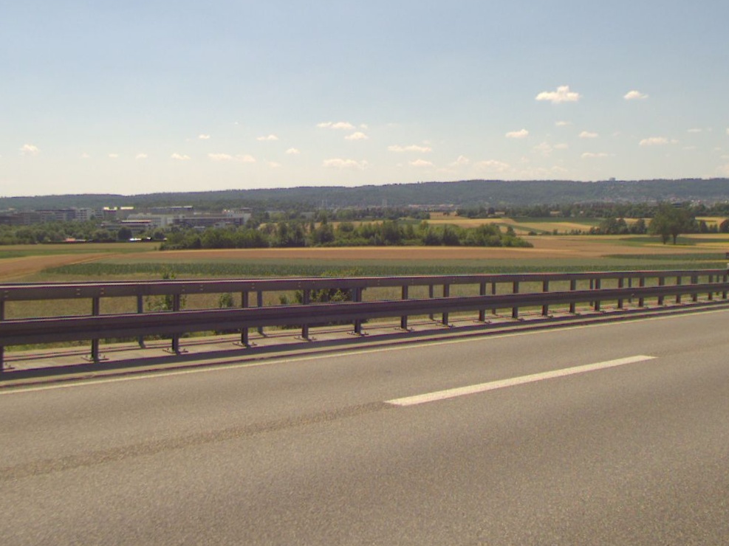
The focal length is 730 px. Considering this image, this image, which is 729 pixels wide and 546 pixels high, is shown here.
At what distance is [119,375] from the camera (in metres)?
9.43

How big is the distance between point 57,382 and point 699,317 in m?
16.5

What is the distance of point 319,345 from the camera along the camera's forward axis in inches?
487

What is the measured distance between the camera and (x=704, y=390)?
8816 millimetres

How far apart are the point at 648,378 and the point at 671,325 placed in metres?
8.07

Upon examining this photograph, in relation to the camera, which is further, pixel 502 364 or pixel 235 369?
pixel 502 364

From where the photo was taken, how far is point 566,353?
12183 mm

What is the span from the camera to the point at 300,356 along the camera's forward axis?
37.5 feet

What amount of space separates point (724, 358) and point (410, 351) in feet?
15.3

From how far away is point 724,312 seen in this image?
21632 mm

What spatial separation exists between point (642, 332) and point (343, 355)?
6995 mm

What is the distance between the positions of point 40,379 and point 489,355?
6663 millimetres

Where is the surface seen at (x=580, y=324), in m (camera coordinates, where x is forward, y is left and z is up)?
(17.51, -4.95, -1.14)

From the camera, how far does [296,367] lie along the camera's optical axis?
10.3 m

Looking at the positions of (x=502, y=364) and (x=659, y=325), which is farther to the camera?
(x=659, y=325)

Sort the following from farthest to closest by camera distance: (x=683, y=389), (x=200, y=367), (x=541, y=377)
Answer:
(x=200, y=367)
(x=541, y=377)
(x=683, y=389)

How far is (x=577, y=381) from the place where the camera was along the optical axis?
9402 millimetres

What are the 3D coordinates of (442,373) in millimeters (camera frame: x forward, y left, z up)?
(9853, -1009, -1281)

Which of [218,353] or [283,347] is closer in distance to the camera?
[218,353]

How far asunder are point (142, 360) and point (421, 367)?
3965 mm

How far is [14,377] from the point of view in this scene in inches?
350

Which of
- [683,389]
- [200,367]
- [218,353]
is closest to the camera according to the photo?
[683,389]

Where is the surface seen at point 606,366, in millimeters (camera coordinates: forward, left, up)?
(10708, -3372, -1258)
